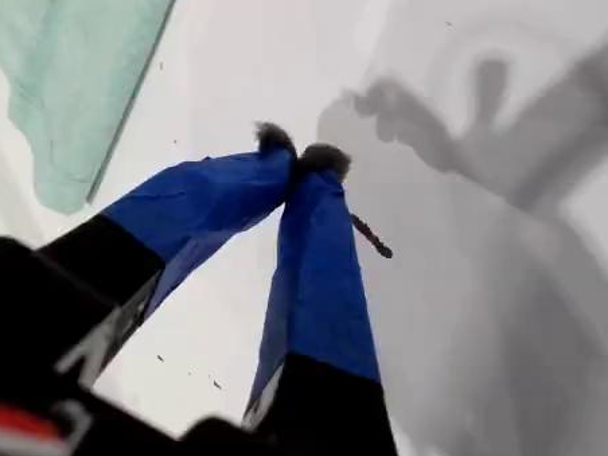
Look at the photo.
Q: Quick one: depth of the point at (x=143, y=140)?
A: about 10.4 inches
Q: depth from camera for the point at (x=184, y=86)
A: about 9.3 inches
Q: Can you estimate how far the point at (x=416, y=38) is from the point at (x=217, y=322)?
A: about 5.2 inches
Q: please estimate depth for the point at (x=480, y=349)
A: about 6.8 inches
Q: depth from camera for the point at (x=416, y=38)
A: about 6.5 inches
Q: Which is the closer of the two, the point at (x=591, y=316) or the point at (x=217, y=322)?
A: the point at (x=591, y=316)
